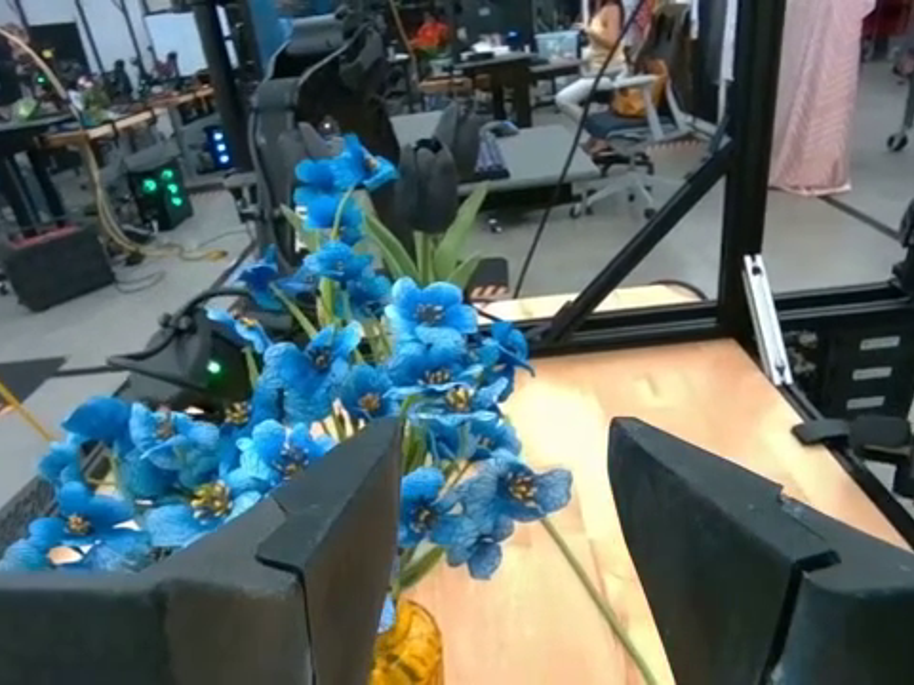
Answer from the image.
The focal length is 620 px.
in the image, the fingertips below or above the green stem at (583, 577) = above
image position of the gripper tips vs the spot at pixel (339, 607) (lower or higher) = higher
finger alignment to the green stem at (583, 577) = right: 9.1cm / down: 27.0cm
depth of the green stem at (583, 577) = 47.1cm
